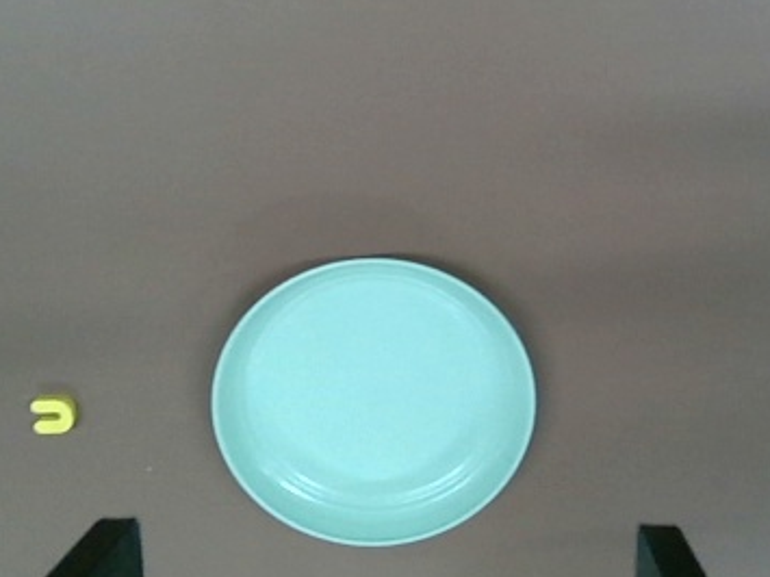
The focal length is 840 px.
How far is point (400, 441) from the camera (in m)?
0.547
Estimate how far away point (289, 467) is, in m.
0.543
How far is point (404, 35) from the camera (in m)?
0.476
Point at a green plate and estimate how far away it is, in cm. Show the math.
Pixel: (376, 398)
Opposite edges: (211, 402), (536, 402)
Apparent size = 536 - 211 = 325 px
True size ≈ 19.9 cm
Depth = focal length × true size / apparent size = 840 × 19.9 / 325 = 51.4 cm
